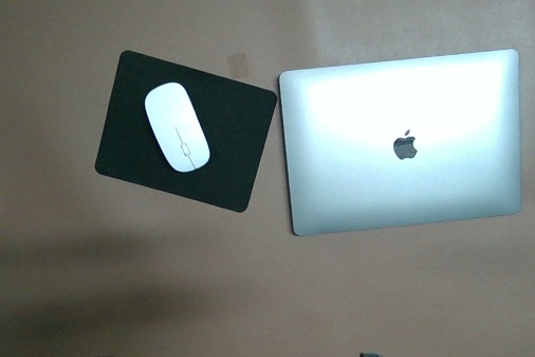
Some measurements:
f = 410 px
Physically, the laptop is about 0.303 meters in length.
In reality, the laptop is 0.209 meters wide.
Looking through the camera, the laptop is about 0.525 meters away.
